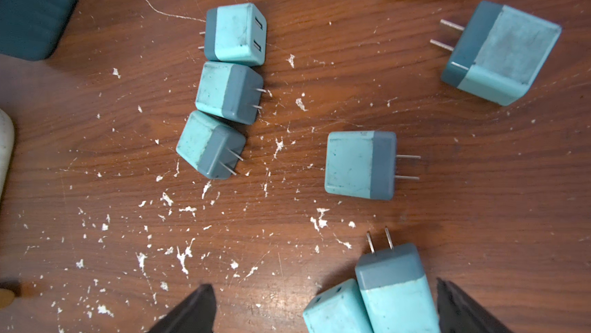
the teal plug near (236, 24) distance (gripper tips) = 198 mm
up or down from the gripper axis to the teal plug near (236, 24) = up
